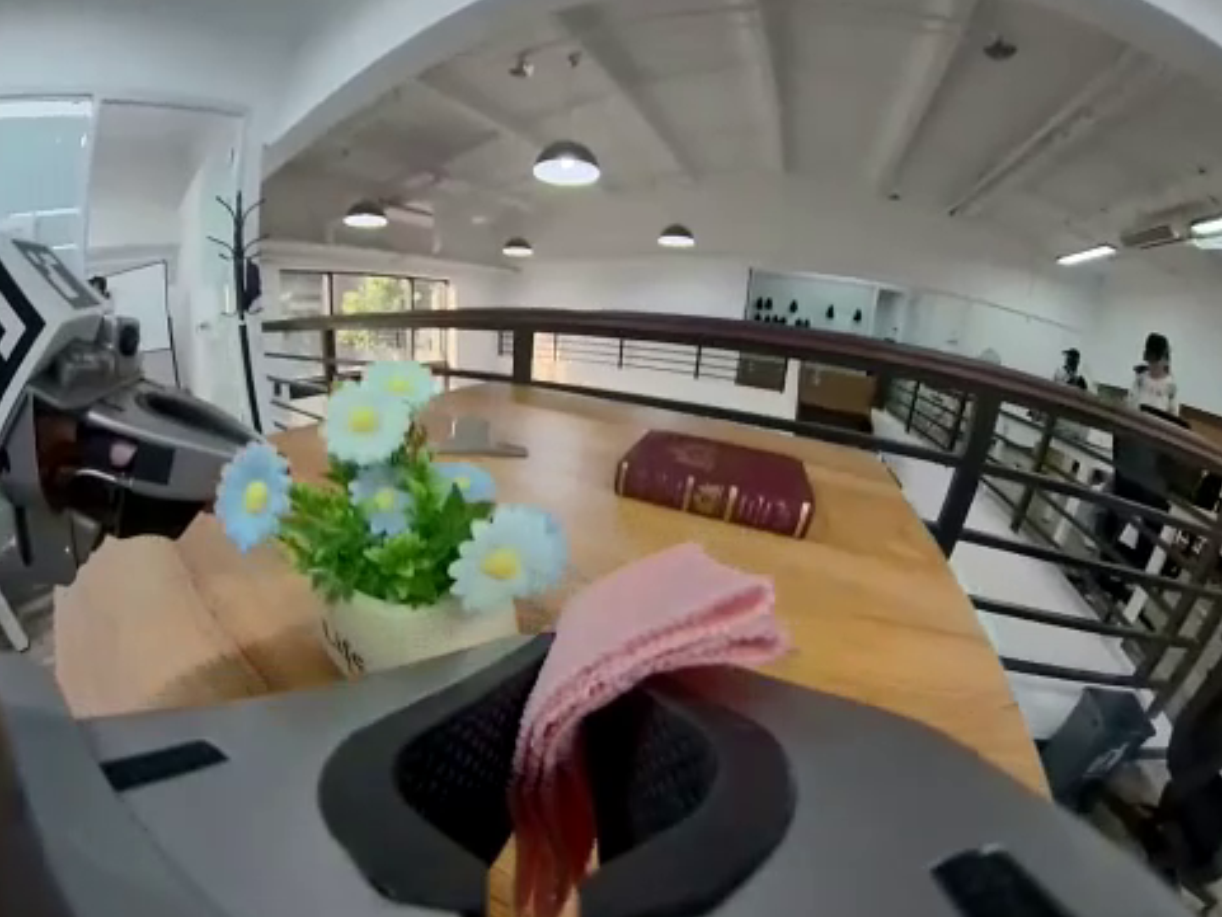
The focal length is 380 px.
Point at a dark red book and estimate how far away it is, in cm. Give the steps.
Position in the image: (727, 483)
Opposite edges: (624, 458), (810, 500)
Span in pixels = √((810 − 624)² + (500 − 458)²) = 191 px
Physical span ≈ 21.0 cm
Distance from the camera = focal length × physical span ÷ span in pixels = 380 × 21.0 ÷ 191 = 41.8 cm
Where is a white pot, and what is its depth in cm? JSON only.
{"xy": [372, 636], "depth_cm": 16.4}
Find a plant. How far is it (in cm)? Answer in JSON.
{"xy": [387, 501], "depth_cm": 15.0}
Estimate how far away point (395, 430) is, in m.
0.146
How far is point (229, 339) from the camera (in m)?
1.763
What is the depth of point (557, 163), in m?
2.318
